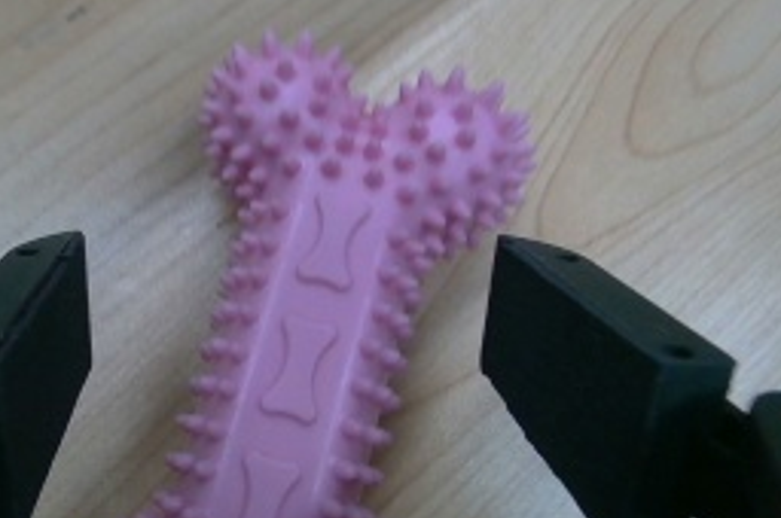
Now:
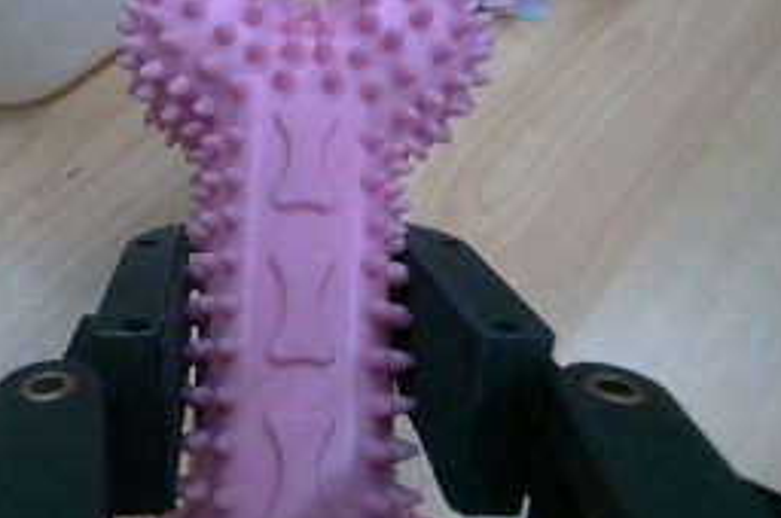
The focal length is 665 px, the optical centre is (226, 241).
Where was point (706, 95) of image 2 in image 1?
out of view
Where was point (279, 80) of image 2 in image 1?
moved
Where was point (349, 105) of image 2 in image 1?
moved
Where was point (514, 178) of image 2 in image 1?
[754, 46]
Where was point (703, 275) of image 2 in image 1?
out of view
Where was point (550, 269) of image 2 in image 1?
out of view
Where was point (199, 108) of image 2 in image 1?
moved
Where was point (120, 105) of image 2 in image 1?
out of view
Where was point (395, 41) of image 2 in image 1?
moved
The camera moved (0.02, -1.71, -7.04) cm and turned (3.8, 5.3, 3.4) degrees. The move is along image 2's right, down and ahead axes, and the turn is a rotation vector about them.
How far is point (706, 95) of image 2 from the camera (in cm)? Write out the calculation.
Same point in image 1: out of view, so can't triangulate
Estimated depth ≈ 24.1 cm
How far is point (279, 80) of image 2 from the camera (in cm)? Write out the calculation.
Same point in image 1: it moved, so can't triangulate
Estimated depth ≈ 8.5 cm
